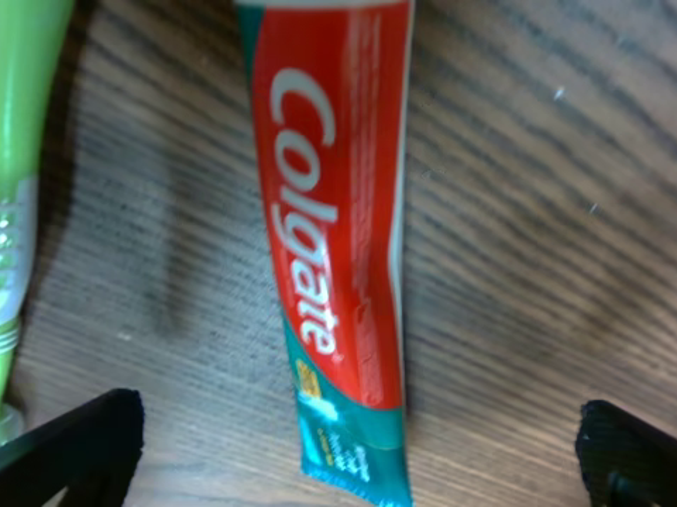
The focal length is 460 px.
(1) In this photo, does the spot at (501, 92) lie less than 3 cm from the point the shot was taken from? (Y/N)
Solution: N.
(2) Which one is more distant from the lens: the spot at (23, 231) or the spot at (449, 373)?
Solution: spot at (449, 373)
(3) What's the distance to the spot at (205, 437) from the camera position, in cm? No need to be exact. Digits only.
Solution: 13
